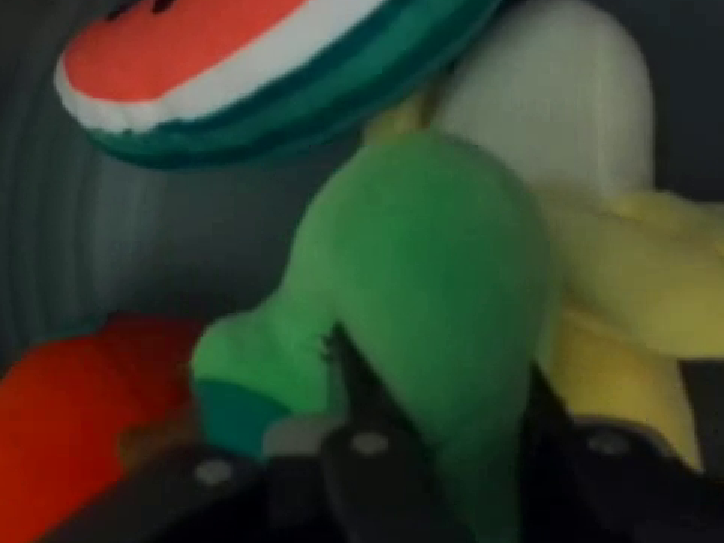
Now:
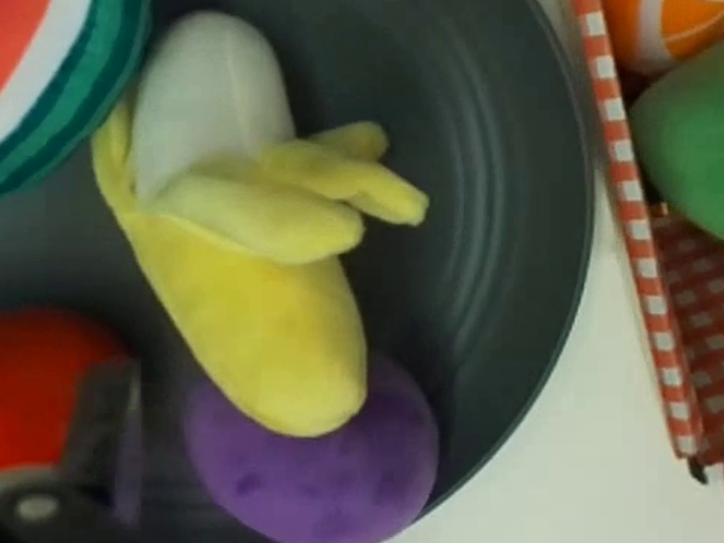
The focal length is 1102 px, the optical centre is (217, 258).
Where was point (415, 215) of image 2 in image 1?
out of view
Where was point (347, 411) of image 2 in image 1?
out of view
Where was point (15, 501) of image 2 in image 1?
on the gripper
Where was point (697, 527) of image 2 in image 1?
out of view
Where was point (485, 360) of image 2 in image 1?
out of view
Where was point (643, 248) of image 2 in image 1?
out of view
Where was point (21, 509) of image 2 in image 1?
on the gripper
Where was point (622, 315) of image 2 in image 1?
out of view
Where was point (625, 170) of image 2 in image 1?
out of view
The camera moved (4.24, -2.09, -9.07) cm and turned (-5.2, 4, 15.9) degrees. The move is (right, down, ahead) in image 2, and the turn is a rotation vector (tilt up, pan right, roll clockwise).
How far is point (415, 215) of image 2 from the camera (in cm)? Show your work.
Match in image 1: out of view, so can't triangulate
Depth ≈ 30.2 cm
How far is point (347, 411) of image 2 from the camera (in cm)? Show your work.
Match in image 1: out of view, so can't triangulate
Depth ≈ 30.1 cm
